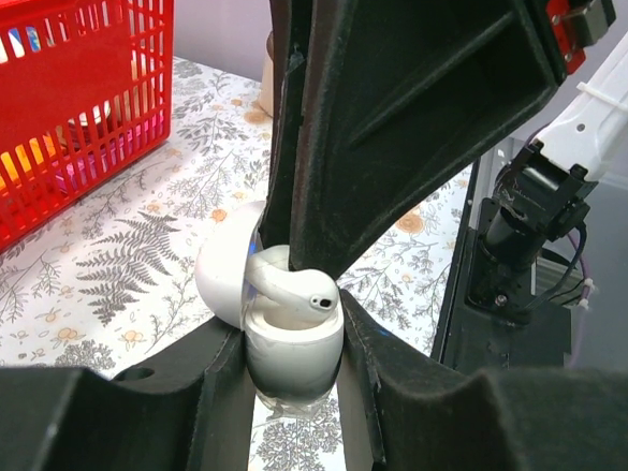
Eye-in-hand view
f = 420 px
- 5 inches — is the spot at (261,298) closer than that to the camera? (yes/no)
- Yes.
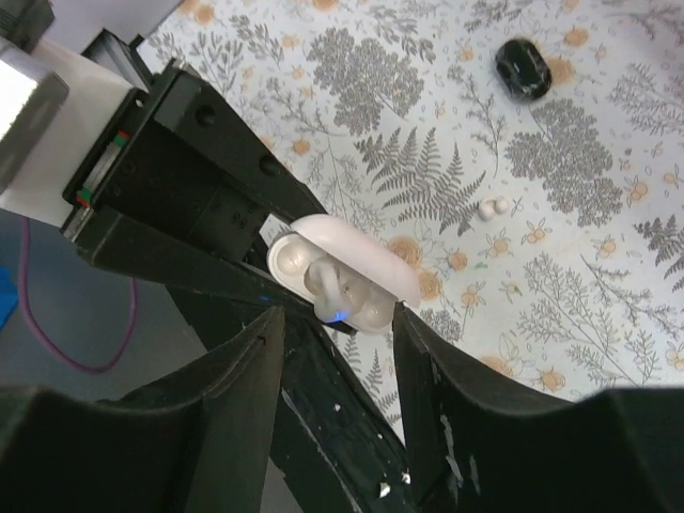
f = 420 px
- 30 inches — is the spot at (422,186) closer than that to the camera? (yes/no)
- Yes.
